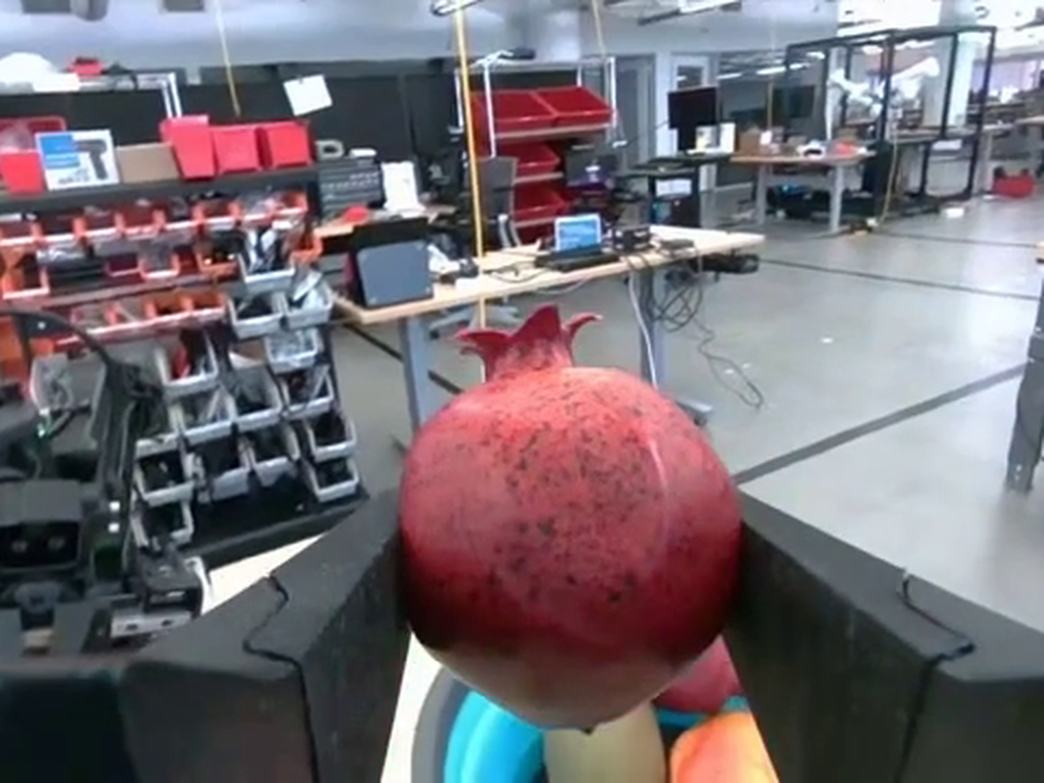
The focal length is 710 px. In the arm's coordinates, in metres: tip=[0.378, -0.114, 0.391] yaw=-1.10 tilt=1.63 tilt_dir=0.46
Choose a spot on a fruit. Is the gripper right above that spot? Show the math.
Fruit: at (568, 512)
Spot straight below the gripper: (556, 517)
Gap right in the image: about 0.001 m
Gap up in the image: about -0.023 m
Image right, in the arm's axes = (cos(yaw), sin(yaw)) = (cos(-1.10), sin(-1.10)) = (0.454, -0.891)
Image up, in the arm's axes = (-sin(yaw), cos(yaw)) = (0.891, 0.454)
Move = gap right * image right + gap up * image up = 0.001 * (0.454, -0.891) + (-0.023) * (0.891, 0.454) = (-0.020, -0.011) m
Goal = tip + move = (0.378, -0.114) + (-0.020, -0.011) = (0.358, -0.125) m
Length of the move = sqrt((-0.020)^2 + (-0.011)^2) = 0.023 m
Lined up (within 0.02 m)? 0.023 >= 0.02, so no
